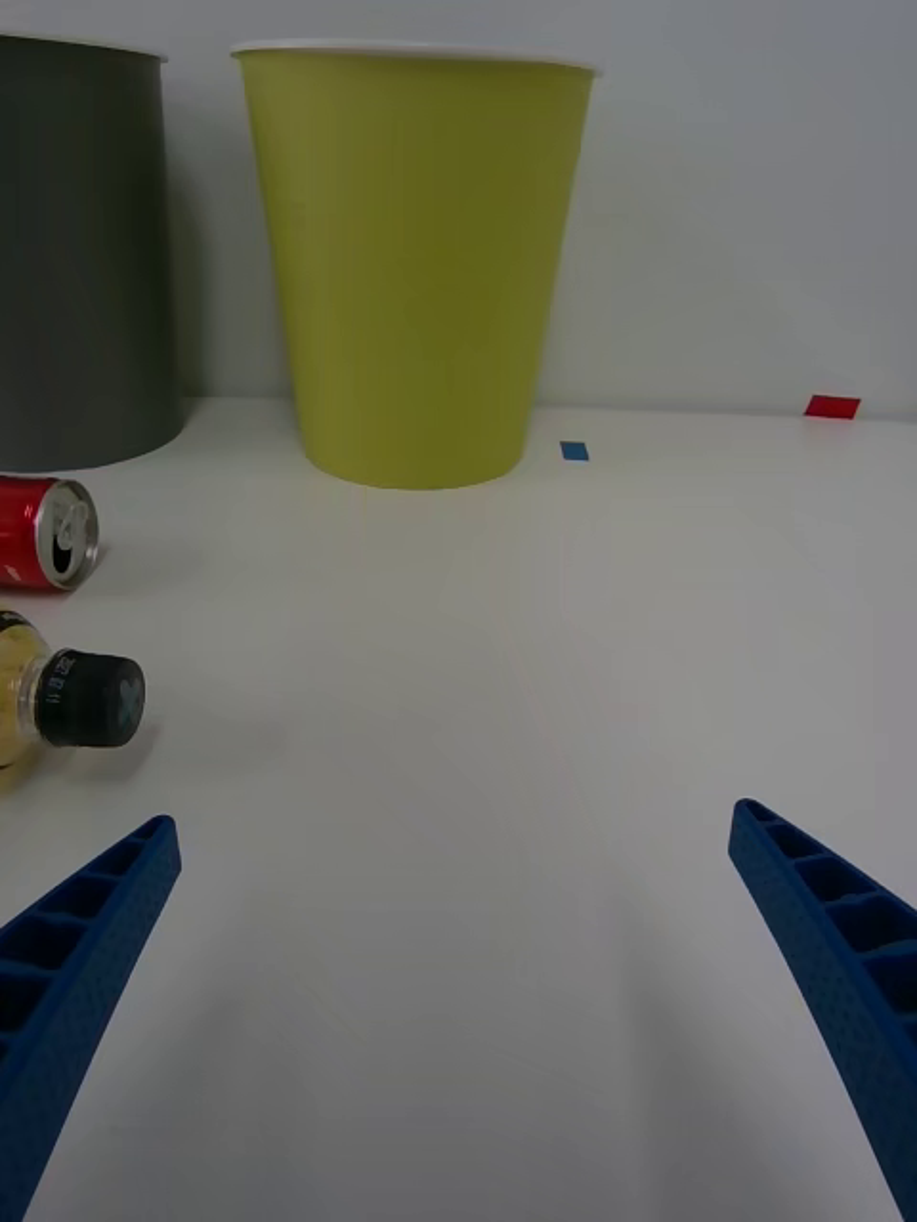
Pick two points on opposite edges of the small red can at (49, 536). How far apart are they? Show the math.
Actual size ≈ 5.3 cm
Edges: (49, 480), (49, 592)
Size in the image = 592 − 480 = 112 px
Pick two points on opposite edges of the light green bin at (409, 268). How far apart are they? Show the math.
Actual size ≈ 22.5 cm
Edges: (397, 487), (413, 50)
Size in the image = √((413 − 397)² + (487 − 50)²) = 437 px
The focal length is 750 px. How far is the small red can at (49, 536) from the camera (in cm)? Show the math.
Distance from the camera = focal length × actual size ÷ size in the image = 750 × 5.3 ÷ 112 = 35.5 cm
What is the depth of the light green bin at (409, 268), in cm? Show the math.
Distance from the camera = focal length × actual size ÷ size in the image = 750 × 22.5 ÷ 437 = 38.6 cm
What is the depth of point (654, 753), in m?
0.284
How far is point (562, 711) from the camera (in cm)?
30.3
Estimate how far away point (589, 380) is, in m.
0.637
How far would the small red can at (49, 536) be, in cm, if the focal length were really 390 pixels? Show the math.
Distance from the camera = focal length × actual size ÷ size in the image = 390 × 5.3 ÷ 112 = 18.5 cm
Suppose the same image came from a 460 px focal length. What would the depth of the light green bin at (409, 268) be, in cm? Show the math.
Distance from the camera = focal length × actual size ÷ size in the image = 460 × 22.5 ÷ 437 = 23.7 cm
